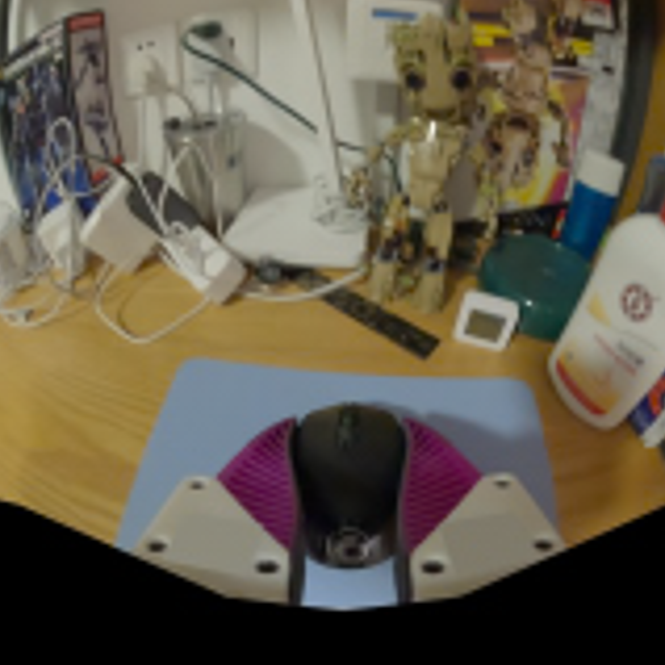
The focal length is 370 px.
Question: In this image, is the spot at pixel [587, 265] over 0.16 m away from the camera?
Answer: yep

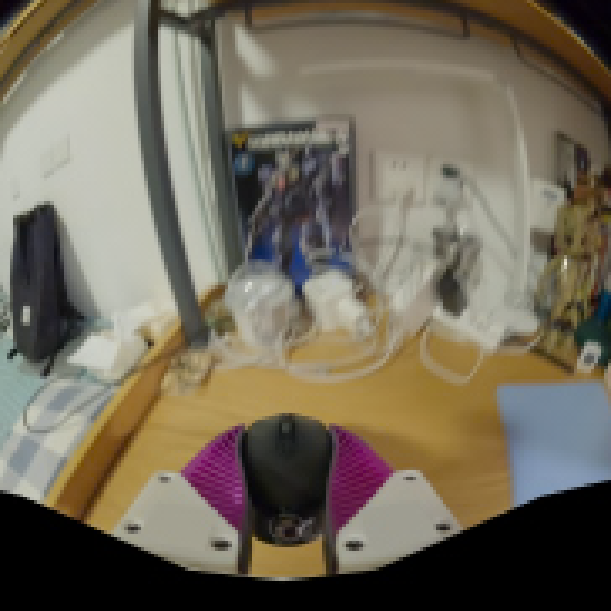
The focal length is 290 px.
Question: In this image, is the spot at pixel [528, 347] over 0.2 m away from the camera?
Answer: yep

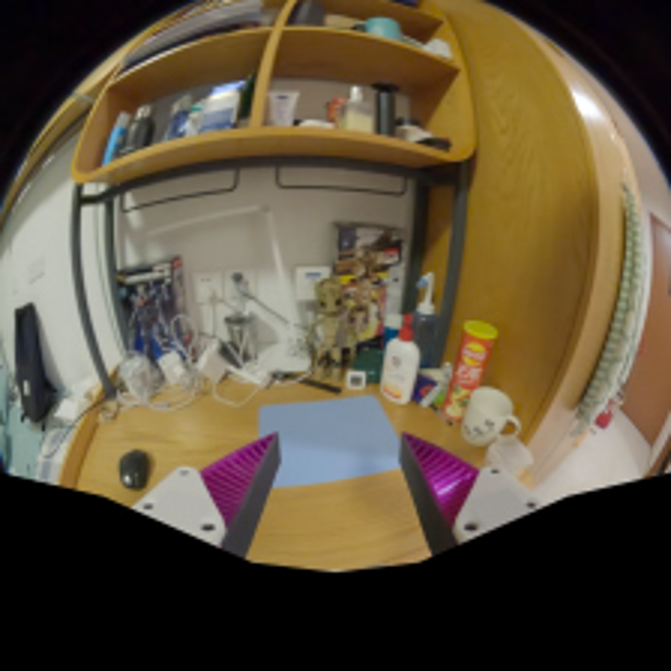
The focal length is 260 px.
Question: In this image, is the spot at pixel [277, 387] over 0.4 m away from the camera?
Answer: yep

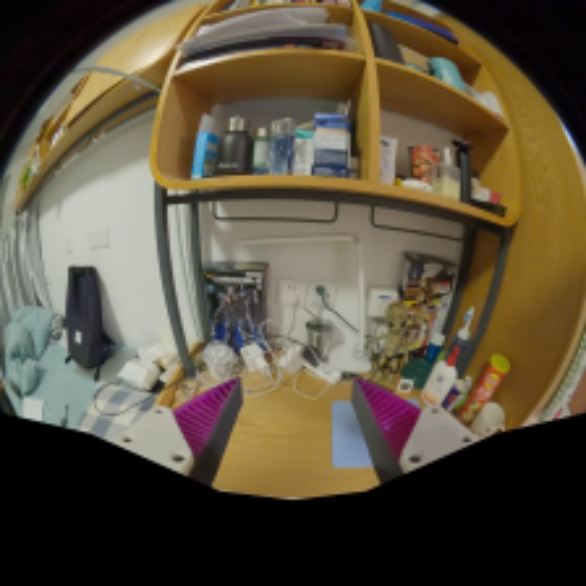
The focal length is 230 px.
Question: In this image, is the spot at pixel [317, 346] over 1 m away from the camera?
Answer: nope

